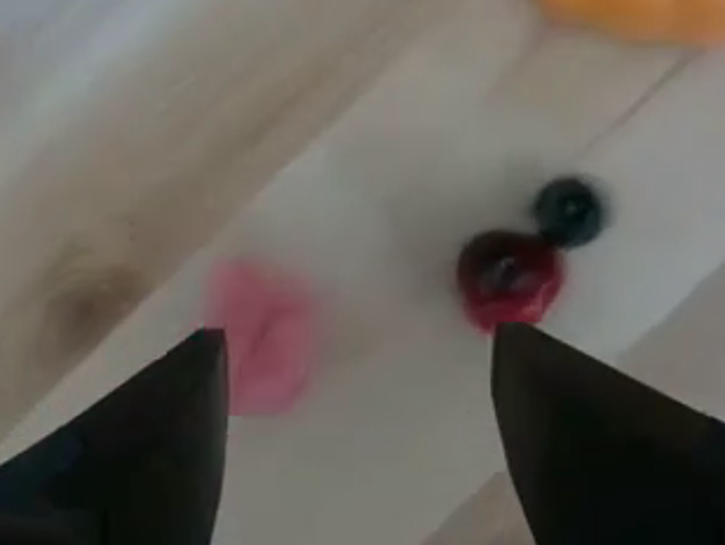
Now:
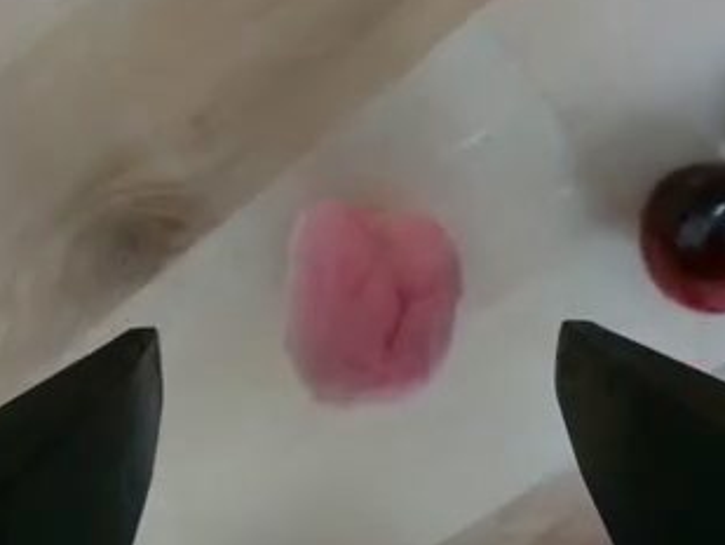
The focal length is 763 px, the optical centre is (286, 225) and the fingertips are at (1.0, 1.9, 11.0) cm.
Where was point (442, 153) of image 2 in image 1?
[305, 236]
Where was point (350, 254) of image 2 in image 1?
[250, 313]
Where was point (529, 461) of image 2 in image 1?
[421, 505]
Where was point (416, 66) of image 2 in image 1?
[279, 175]
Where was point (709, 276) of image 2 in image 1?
[497, 308]
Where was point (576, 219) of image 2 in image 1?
[412, 283]
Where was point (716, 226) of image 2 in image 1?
[504, 274]
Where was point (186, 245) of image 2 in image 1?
[126, 312]
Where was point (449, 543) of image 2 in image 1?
out of view
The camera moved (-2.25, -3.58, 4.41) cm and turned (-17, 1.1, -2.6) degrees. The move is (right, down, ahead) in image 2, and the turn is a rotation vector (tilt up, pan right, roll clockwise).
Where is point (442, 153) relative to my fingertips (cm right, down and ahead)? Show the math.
In image 1: (305, 236)
Lens distortion: small
Without the rotation = (305, 236) rotated by (17, -1.1, 2.6) degrees = (295, 4)
Disparity in y = 4 − 153 = -149 px
Pixels from centre = 4 − 225 = -221 px
Depth = (focal length × move down − pixels from centre × move ahead) / disparity = (763 × (-3.58) − (-221) × 4.41) / (-149) = (-2731.54 − (-974.61)) / (-149) = -1756.93 / (-149) = 11.8 cm
Right of the camera = (x − centre x) × depth / focal length = (442 − 286) × 11.8 / 763 = 2.4 cm
Down from the camera = (y − centre y) × depth / focal length = (153 − 225) × 11.8 / 763 = -1.1 cm
Offset = (right, down, depth) − fingertips = (2.4, -1.1, 11.8) − (1.0, 1.9, 11.0) = (1.4, -3.0, 0.8) cm
Is that point where the fingertips would close? no
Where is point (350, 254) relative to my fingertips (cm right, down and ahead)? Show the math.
In image 1: (250, 313)
Lens distortion: small
Without the rotation = (250, 313) rotated by (17, -1.1, 2.6) degrees = (236, 83)
Disparity in y = 83 − 254 = -171 px
Pixels from centre = 83 − 225 = -142 px
Depth = (focal length × move down − pixels from centre × move ahead) / disparity = (763 × (-3.58) − (-142) × 4.41) / (-171) = (-2731.54 − (-626.22)) / (-171) = -2105.32 / (-171) = 12.3 cm
Right of the camera = (x − centre x) × depth / focal length = (350 − 286) × 12.3 / 763 = 1.0 cm
Down from the camera = (y − centre y) × depth / focal length = (254 − 225) × 12.3 / 763 = 0.5 cm
Offset = (right, down, depth) − fingertips = (1.0, 0.5, 12.3) − (1.0, 1.9, 11.0) = (0.0, -1.4, 1.3) cm
Is that point where the fingertips would close? no
